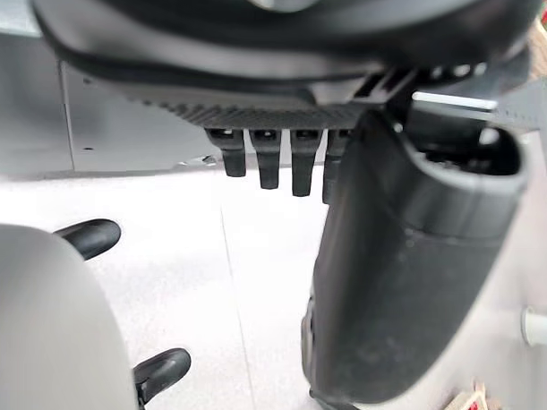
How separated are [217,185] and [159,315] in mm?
298

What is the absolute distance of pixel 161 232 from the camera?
0.57 metres

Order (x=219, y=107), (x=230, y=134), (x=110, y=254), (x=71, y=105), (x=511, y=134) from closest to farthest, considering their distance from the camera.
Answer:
(x=511, y=134) → (x=219, y=107) → (x=230, y=134) → (x=71, y=105) → (x=110, y=254)

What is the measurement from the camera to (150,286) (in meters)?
0.54

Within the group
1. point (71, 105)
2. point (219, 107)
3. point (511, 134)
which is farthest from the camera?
point (71, 105)

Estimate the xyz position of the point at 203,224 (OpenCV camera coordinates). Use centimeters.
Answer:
(-15.3, 4.2, 61.5)

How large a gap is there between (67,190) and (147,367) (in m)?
0.35

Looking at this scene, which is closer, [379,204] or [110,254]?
[379,204]

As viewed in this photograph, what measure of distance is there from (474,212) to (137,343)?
24.18 inches

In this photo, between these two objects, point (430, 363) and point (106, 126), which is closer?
point (430, 363)

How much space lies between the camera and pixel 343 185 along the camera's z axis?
0.06m

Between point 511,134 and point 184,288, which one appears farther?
point 184,288

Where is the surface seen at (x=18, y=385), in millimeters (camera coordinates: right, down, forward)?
(-148, 105, 158)

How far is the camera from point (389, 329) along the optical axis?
0.06 meters

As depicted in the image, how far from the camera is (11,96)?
206 mm

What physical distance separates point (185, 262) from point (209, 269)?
0.183 ft

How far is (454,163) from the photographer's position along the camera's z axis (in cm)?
5.2

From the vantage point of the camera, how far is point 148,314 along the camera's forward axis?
535 millimetres

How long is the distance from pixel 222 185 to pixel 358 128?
1.988ft

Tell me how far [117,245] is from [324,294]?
0.55m

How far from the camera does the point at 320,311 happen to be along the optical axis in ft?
0.23

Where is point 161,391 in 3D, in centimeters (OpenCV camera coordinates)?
(-21.2, 35.6, 52.0)

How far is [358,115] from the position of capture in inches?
2.52
